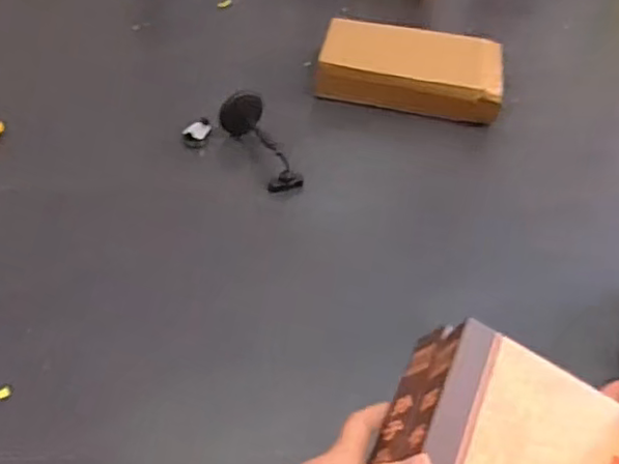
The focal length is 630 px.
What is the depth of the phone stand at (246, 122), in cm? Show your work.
Endpoints: (233, 93), (285, 191)
Actual span ≈ 24.4 cm
Span in pixels = √((285 - 233)² + (191 - 93)²) = 111 px
Distance from the camera = focal length · actual span / span in pixels = 630 · 24.4 / 111 = 138.5 cm
